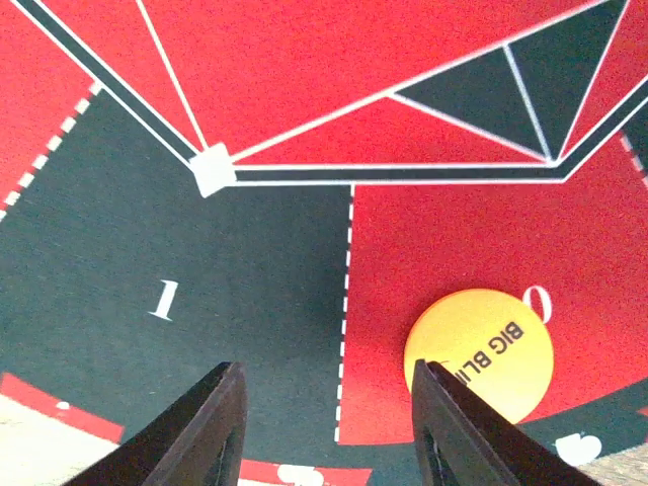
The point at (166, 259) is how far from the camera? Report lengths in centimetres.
The depth is 12.9 cm.

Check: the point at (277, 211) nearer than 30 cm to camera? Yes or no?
Yes.

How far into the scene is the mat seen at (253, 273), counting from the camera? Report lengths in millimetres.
About 130 mm from the camera.

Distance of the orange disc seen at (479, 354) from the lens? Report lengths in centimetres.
Looks like 12.8 cm.

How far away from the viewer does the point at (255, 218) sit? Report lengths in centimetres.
It's 12.8 cm away.

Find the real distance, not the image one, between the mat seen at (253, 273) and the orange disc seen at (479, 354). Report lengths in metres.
That's roughly 0.078 m.

